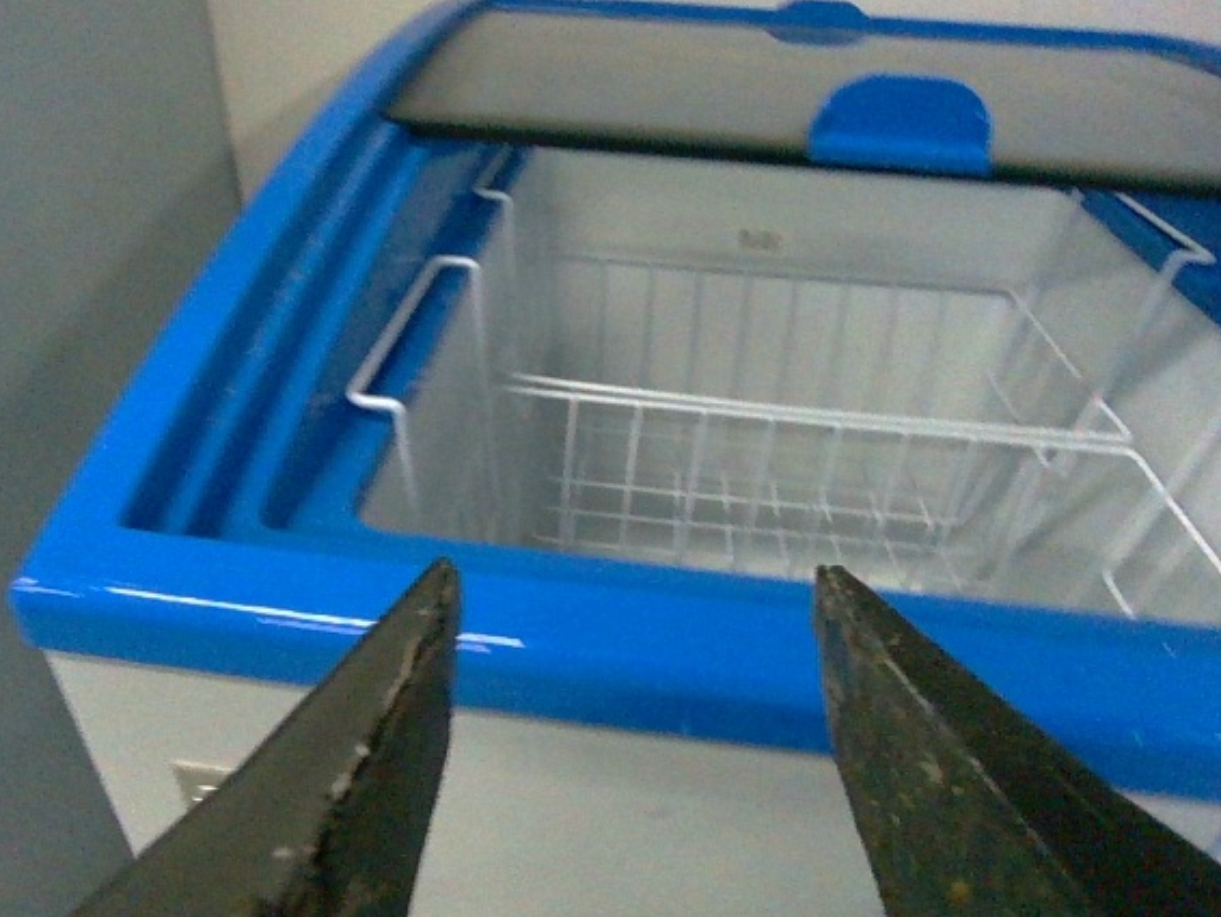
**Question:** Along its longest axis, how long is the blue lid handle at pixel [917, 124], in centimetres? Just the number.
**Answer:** 7.6

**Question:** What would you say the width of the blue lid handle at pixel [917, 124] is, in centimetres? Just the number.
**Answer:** 3.9

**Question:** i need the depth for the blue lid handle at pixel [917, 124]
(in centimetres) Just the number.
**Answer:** 38.3

